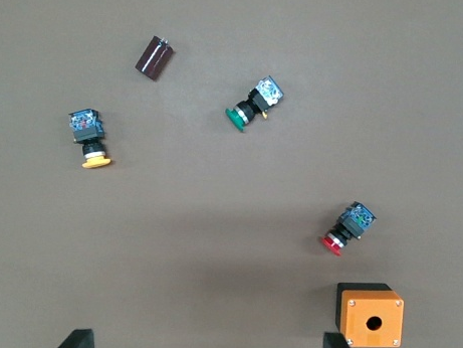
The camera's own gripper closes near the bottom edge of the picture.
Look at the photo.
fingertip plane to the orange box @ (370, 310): 353mm
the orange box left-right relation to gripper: right
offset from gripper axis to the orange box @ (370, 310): right: 196mm and down: 135mm
